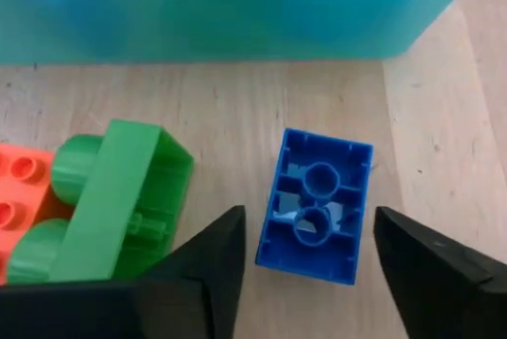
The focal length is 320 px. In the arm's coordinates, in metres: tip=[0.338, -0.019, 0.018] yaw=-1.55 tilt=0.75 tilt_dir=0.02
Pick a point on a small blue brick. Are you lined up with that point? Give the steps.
Small blue brick: at (317, 205)
Spot straight below the gripper: (314, 221)
Gap right in the image ≈ 0.000 m
Gap up in the image ≈ 0.003 m
Image right, in the arm's axes = (cos(yaw), sin(yaw)) = (cos(-1.55), sin(-1.55)) = (0.021, -1.000)
Image up, in the arm's axes = (-sin(yaw), cos(yaw)) = (1.000, 0.021)
Move = gap right · image right + gap up · image up = 0.000 · (0.021, -1.000) + 0.003 · (1.000, 0.021) = (0.003, 0.000) m
New position = tip + move = (0.338, -0.019) + (0.003, 0.000) = (0.341, -0.019) m
Distance to move = √(0.003² + 0.000²) = 0.003 m
Lined up (within 0.02 m)? 0.003 < 0.02, so yes
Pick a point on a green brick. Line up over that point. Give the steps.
Green brick: at (117, 203)
Spot straight below the gripper: (314, 221)
Gap right in the image ≈ -0.061 m
Gap up in the image ≈ 0.001 m
Image right, in the arm's axes = (cos(yaw), sin(yaw)) = (cos(-1.55), sin(-1.55)) = (0.021, -1.000)
Image up, in the arm's axes = (-sin(yaw), cos(yaw)) = (1.000, 0.021)
Move = gap right · image right + gap up · image up = -0.061 · (0.021, -1.000) + 0.001 · (1.000, 0.021) = (0.000, 0.061) m
New position = tip + move = (0.338, -0.019) + (0.000, 0.061) = (0.338, 0.042) m
Distance to move = √(0.000² + 0.061²) = 0.061 m
Already lined up (within 0.02 m)? 0.061 ≥ 0.02, so no
